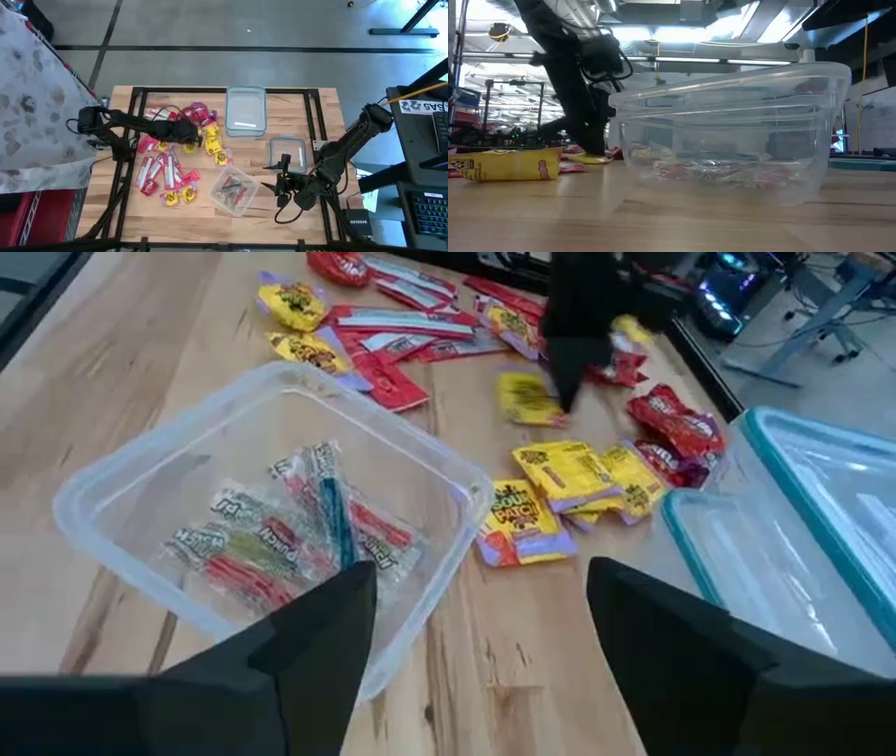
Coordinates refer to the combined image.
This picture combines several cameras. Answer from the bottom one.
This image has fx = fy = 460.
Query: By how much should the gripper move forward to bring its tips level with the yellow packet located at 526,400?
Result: 38.7 centimeters
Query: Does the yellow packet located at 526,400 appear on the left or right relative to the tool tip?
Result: right
